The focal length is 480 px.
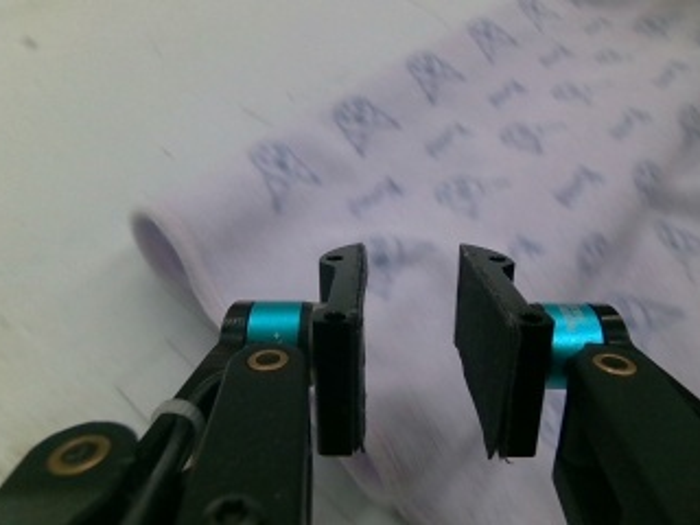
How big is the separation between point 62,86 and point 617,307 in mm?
253

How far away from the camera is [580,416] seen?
6.8cm

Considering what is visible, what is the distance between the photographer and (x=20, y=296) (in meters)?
0.16

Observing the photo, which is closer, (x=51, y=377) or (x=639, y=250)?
(x=51, y=377)

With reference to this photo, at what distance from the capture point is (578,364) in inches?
2.80

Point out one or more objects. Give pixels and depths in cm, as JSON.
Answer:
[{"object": "towel", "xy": [515, 165], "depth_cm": 21.4}]

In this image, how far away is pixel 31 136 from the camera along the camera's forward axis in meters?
0.20

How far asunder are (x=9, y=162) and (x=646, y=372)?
0.22 metres

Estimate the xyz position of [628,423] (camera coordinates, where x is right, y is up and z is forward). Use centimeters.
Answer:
(3.6, -2.0, 5.9)

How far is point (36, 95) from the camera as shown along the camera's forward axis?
0.686 ft

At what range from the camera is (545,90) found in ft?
0.83

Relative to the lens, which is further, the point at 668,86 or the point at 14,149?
the point at 668,86

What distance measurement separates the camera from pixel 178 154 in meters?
0.20

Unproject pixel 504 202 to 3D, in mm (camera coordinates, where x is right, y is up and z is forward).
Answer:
(66, 26, 200)

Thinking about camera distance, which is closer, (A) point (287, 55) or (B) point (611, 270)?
(B) point (611, 270)

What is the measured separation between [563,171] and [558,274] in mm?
60

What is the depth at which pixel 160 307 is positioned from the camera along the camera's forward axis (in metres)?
0.16
